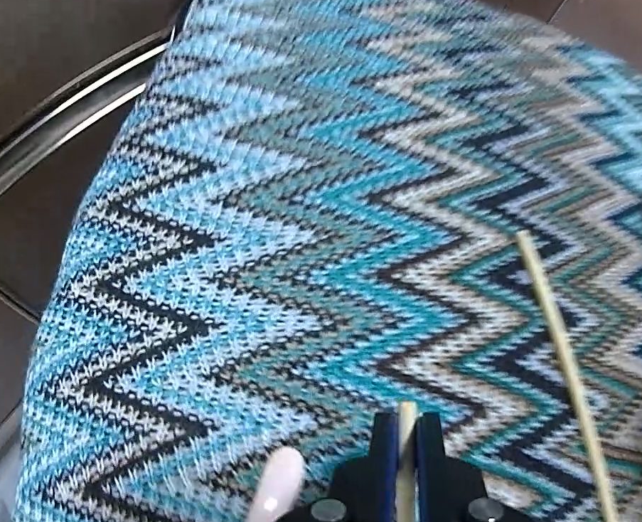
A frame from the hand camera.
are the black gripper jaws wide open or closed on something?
They're closed on a thin, light-coloured stick.
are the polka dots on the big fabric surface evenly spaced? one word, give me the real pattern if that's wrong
Zigzag
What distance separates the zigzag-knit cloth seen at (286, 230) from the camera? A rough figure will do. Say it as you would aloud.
Nineteen centimetres
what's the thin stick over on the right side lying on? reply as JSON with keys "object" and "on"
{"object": "thin stick", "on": "knitted fabric"}
